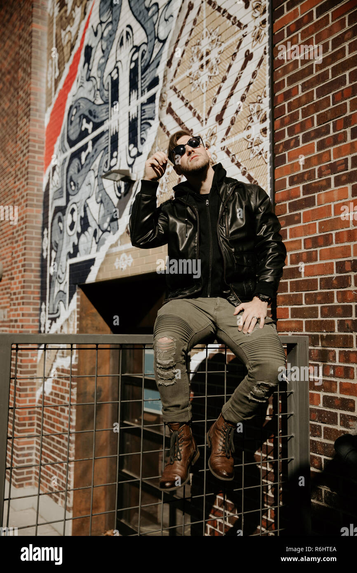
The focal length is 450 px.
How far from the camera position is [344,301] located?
269cm

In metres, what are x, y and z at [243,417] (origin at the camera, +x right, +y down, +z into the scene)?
(0.34, 0.68, 2.33)

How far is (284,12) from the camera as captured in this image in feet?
10.5

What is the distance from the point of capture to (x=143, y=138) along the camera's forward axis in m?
4.82

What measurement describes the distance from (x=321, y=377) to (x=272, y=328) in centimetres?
64

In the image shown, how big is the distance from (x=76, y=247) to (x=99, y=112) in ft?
5.81

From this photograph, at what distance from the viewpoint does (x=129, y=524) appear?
5.26 metres

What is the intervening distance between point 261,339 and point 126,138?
140 inches

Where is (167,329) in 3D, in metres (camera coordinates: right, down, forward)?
(-0.06, 0.23, 2.34)

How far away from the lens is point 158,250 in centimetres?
439

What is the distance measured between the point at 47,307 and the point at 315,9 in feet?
17.2

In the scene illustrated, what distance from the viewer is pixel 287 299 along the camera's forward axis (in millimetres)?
3100

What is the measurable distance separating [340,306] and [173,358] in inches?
44.3

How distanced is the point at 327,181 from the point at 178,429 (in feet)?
5.79

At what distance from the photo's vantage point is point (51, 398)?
645 cm

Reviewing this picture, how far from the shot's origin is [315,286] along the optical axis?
9.45ft

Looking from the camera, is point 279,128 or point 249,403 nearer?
point 249,403

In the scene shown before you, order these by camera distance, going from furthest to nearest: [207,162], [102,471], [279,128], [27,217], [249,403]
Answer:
[27,217], [102,471], [279,128], [207,162], [249,403]

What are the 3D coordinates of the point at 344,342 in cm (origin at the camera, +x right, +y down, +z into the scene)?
(99, 33, 267)

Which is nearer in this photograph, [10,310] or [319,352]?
[319,352]

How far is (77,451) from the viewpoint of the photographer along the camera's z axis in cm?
568

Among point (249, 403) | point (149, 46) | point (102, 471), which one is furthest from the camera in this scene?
point (102, 471)

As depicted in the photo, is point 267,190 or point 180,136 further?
point 267,190
